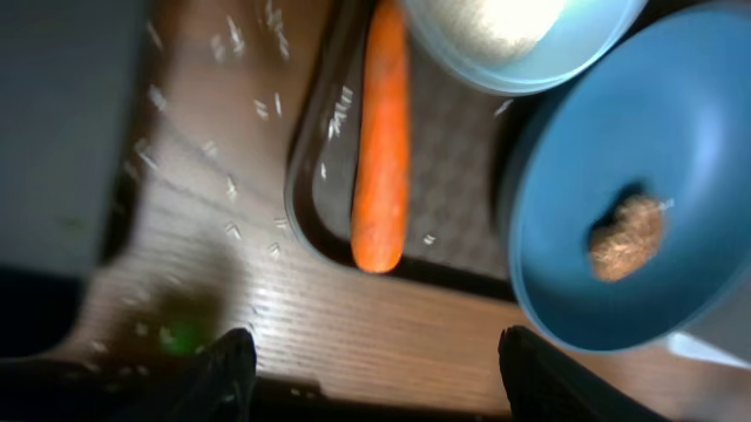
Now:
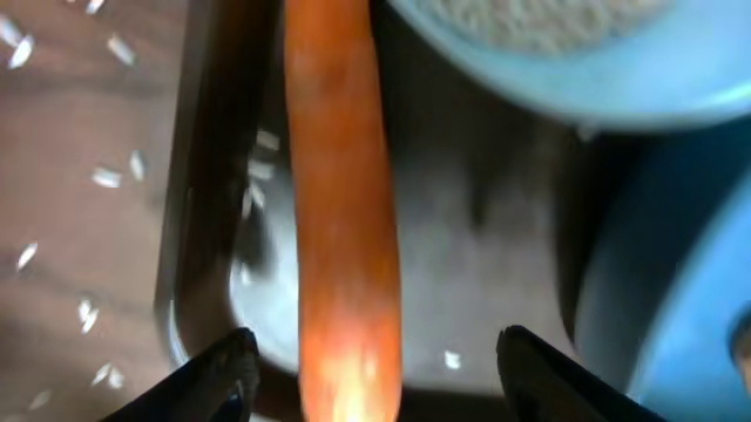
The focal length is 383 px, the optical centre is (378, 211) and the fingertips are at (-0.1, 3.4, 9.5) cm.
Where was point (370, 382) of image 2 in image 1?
[397, 215]
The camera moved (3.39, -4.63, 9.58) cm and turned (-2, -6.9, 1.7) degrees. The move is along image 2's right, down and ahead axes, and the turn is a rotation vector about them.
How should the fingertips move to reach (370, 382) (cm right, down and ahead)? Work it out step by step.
Match in image 1: (397, 215)
Lens distortion: small
With the camera's turn undone = (397, 215) rotated by (2, 6.9, -1.7) degrees = (444, 200)
Shift in y = 200 - 382 = -182 px
Pixels from centre = 200 - 211 = -11 px
Depth = (focal length * move down - pixels from centre * move ahead) / shift = (383 * (-4.63) - (-11) * 9.58) / (-182) = (-1773.29 - (-105.38)) / (-182) = -1667.91 / (-182) = 9.2 cm
Right of the camera = (x - centre x) * depth / focal length = (370 - 378) * 9.2 / 383 = -0.2 cm
Down from the camera = (y - centre y) * depth / focal length = (382 - 211) * 9.2 / 383 = 4.1 cm
Offset = (right, down, depth) - fingertips = (-0.2, 4.1, 9.2) - (-0.1, 3.4, 9.5) = (-0.1, 0.7, -0.3) cm
Between the fingers? yes
